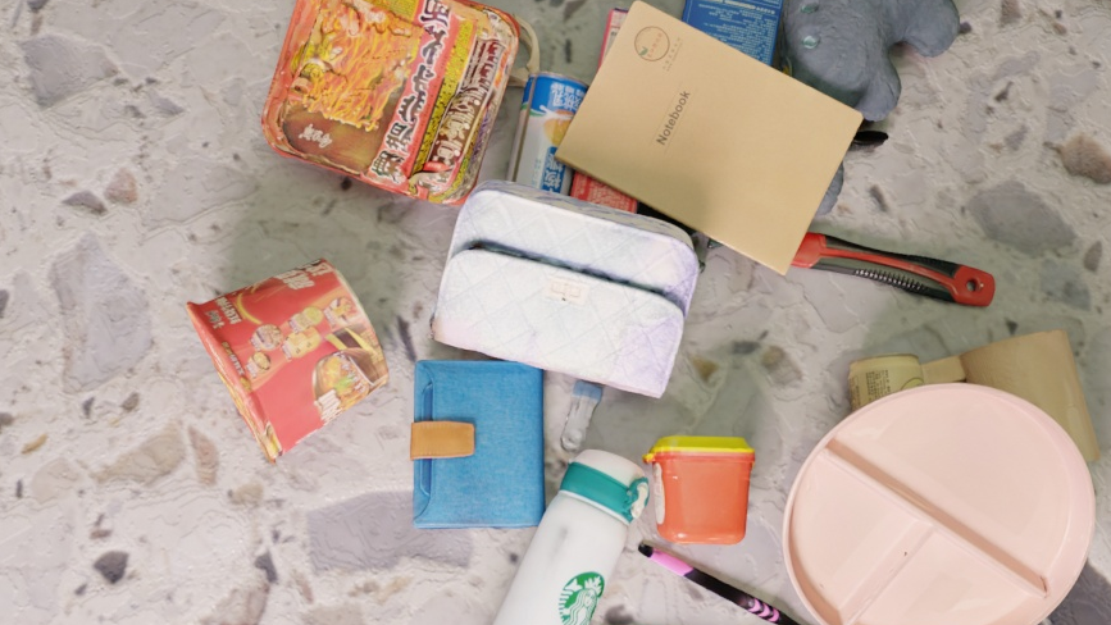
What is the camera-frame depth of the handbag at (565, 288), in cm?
90.7
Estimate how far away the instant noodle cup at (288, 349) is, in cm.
88.9
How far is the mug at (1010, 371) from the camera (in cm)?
93.1
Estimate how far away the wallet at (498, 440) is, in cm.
92.1
